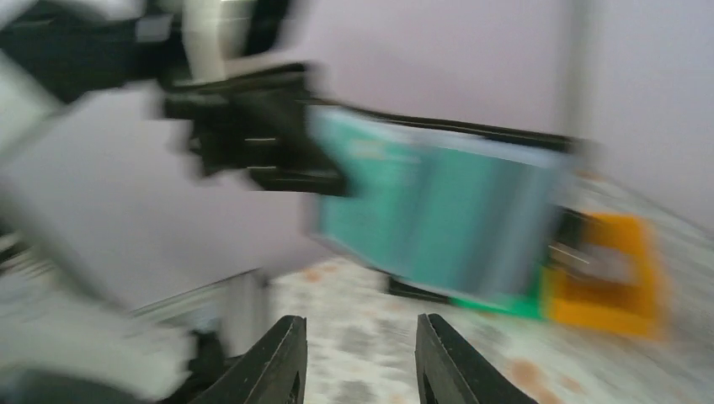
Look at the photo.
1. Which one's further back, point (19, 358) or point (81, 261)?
Point (81, 261)
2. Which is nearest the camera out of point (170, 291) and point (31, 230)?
Point (31, 230)
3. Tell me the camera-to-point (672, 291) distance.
19.7 inches
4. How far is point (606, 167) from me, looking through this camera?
28.3 inches
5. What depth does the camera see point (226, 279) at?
29.9 inches
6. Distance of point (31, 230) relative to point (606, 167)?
42.1 inches
